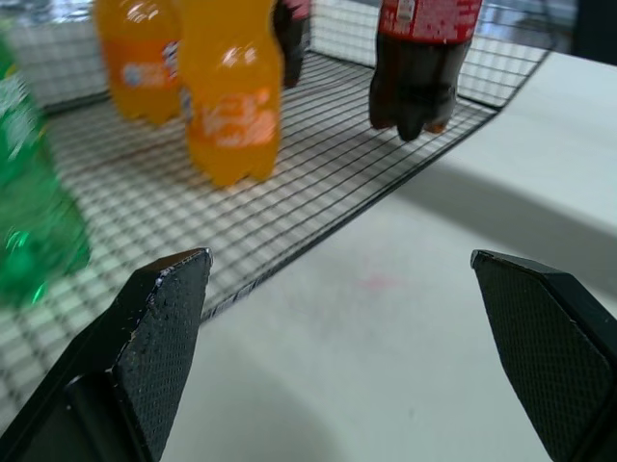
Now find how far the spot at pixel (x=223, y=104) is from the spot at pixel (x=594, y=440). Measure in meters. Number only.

0.201

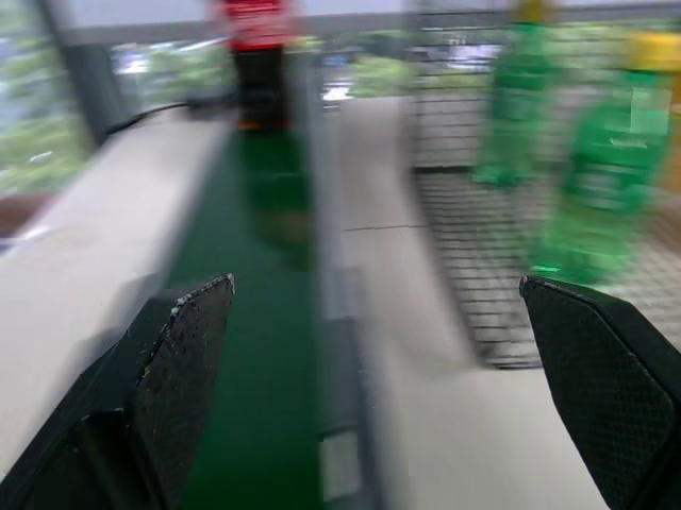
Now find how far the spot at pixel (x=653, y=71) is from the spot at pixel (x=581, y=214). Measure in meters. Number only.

0.084

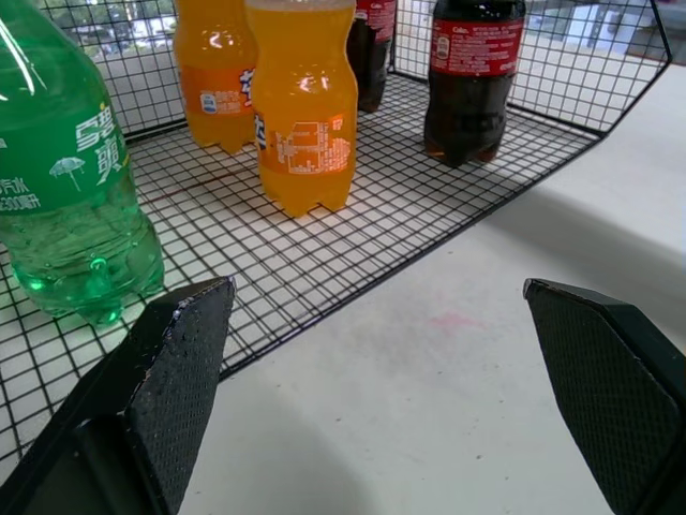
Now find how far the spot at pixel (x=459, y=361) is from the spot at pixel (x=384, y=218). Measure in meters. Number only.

0.111

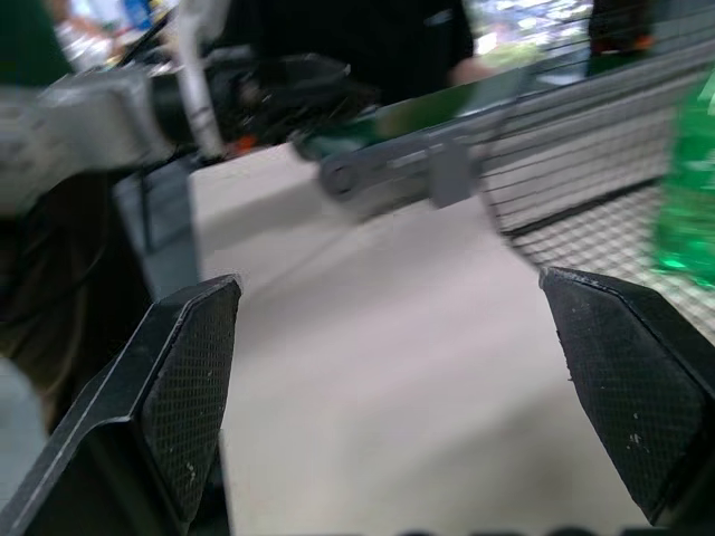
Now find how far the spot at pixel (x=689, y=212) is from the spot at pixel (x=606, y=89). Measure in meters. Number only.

0.222

